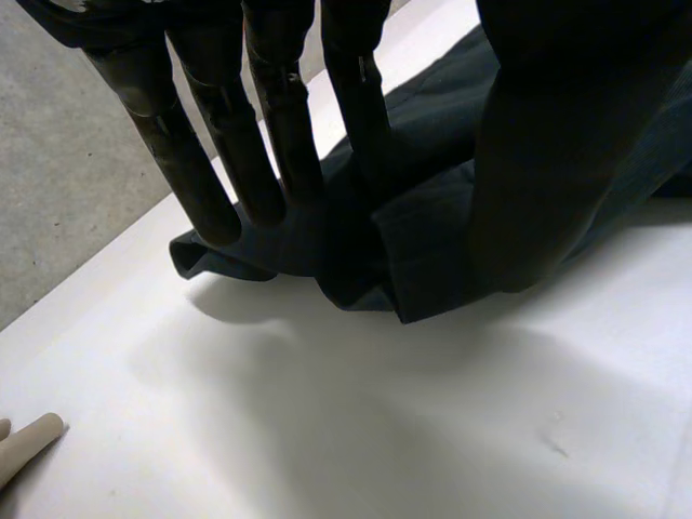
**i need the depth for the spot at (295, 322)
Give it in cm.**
20.3 centimetres.

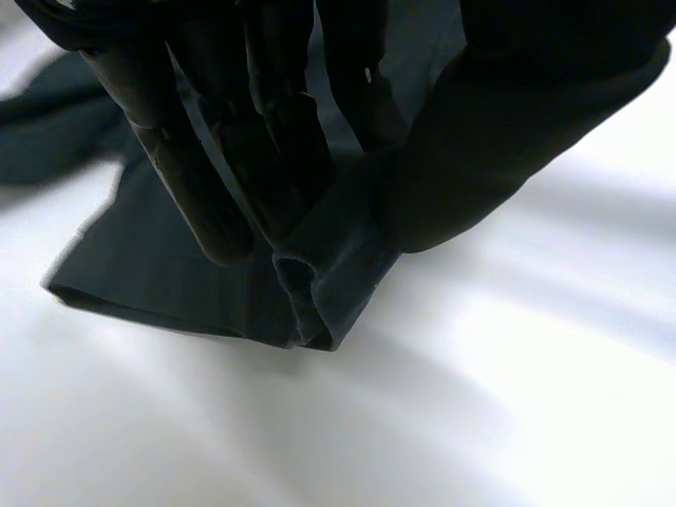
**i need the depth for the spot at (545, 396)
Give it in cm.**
22.6 centimetres.

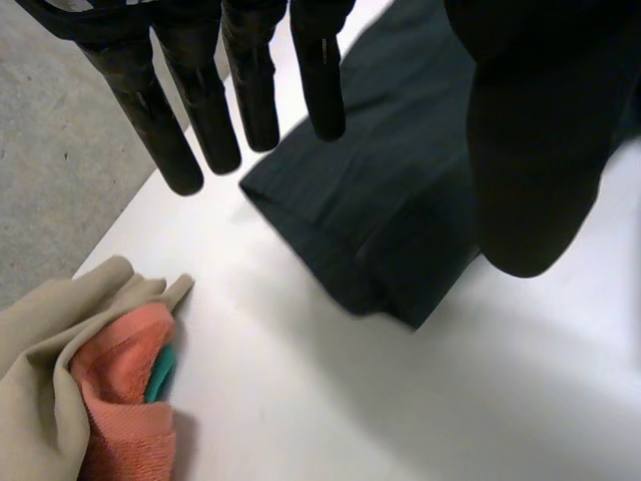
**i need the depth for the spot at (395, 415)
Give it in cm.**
19.1 centimetres.

